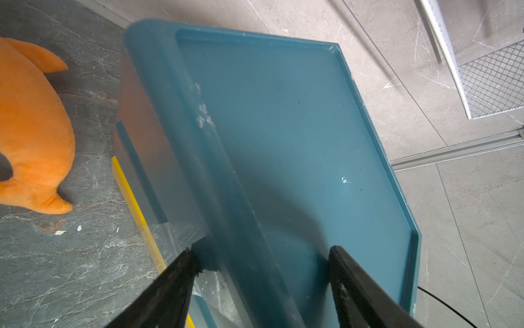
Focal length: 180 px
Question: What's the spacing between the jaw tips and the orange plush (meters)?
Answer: 0.22 m

